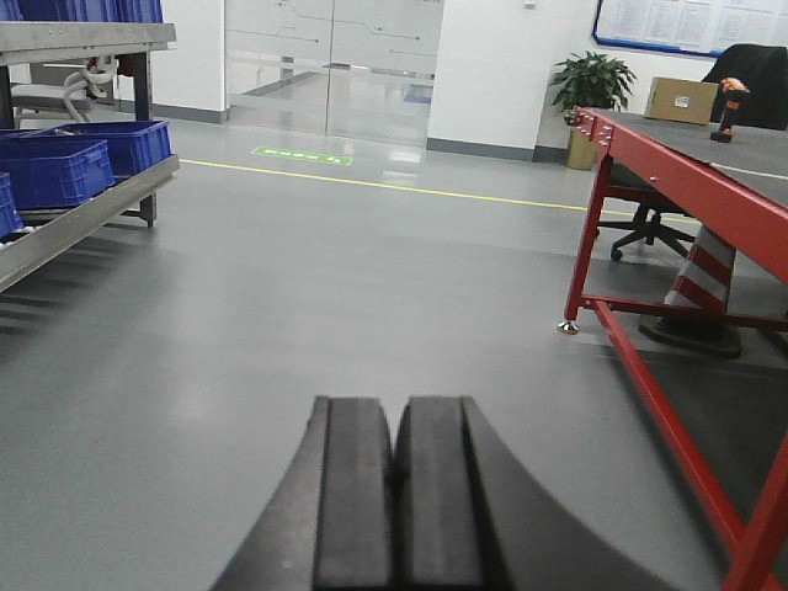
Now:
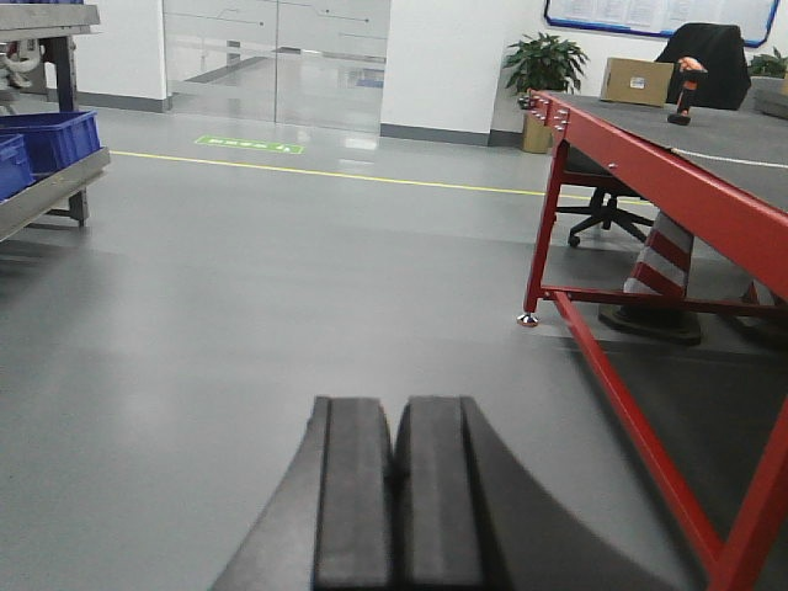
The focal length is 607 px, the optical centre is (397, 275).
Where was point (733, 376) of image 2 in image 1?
[771, 389]
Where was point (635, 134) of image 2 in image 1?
[676, 149]
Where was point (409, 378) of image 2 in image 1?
[451, 376]
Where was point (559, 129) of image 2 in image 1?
[603, 145]
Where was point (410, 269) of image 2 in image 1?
[454, 276]
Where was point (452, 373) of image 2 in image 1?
[492, 374]
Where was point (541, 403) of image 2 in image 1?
[578, 405]
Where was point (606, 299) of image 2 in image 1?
[646, 310]
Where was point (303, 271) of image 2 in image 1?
[352, 274]
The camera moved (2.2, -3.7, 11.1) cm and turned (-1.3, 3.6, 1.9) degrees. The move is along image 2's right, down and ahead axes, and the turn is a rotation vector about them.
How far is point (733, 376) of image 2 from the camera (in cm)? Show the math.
In image 1: (771, 389)
Lens distortion: small
Corrected for the turn = (771, 389) rotated by (1.3, -3.6, -1.9) degrees = (722, 360)
Shift in y = 360 - 376 = -16 px
Pixels from centre = 360 - 275 = 85 px
Depth = (focal length * move down - pixels from centre * move ahead) / shift = (607 * (-3.7) - 85 * 11.1) / (-16) = (-2245.9 - 943.5) / (-16) = -3189.4 / (-16) = 199.3 cm
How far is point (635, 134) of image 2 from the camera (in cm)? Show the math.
In image 1: (676, 149)
Lens distortion: small
Corrected for the turn = (676, 149) rotated by (1.3, -3.6, -1.9) degrees = (628, 130)
Shift in x = 628 - 635 = -7 px, too small to triangulate
Depth ~ 155.6 cm
